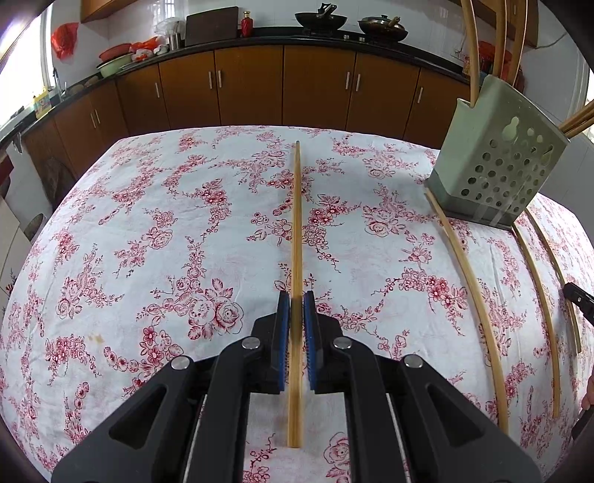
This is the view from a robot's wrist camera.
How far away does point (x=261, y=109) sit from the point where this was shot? 113.9 centimeters
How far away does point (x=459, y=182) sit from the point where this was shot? 16.0 centimeters
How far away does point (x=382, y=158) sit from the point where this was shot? 23.3 centimeters
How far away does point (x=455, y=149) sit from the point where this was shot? 15.6 centimeters
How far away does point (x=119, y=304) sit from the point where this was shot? 11.4 centimeters
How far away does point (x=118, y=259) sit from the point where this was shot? 13.6 centimeters
